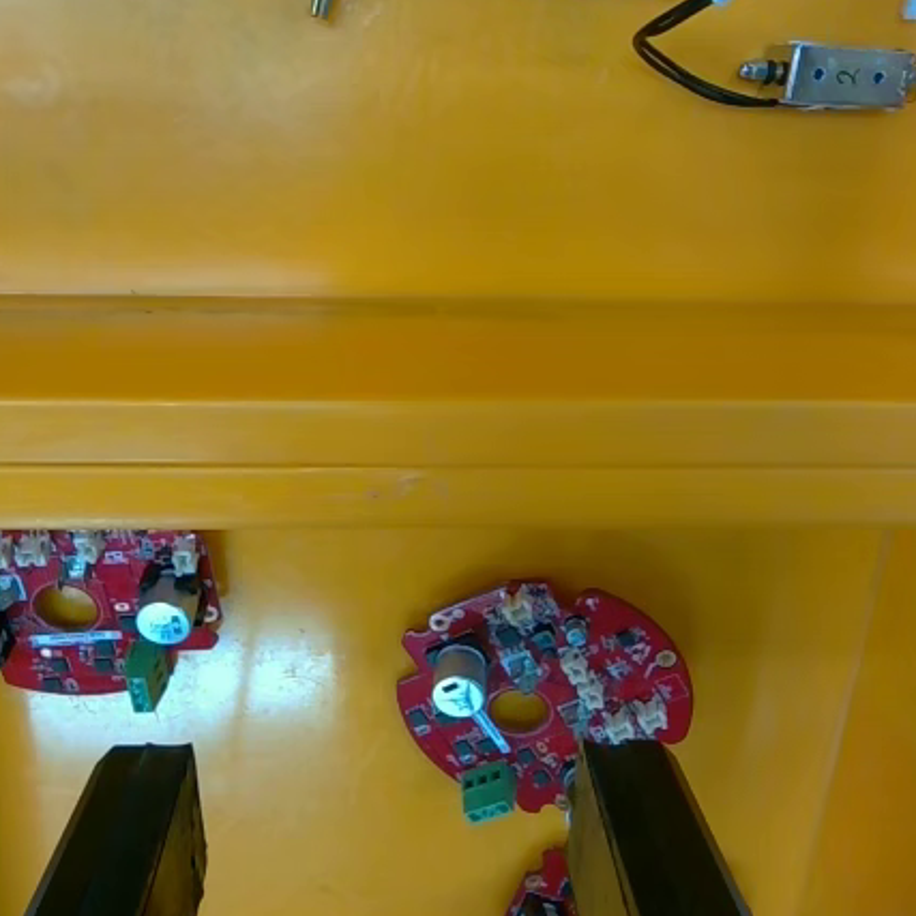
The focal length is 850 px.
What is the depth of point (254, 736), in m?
0.279
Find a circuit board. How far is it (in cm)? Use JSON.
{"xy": [595, 666], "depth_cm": 25.6}
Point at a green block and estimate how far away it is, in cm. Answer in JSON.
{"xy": [488, 790], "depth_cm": 27.3}
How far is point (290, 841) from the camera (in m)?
0.294
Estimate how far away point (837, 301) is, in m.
0.236
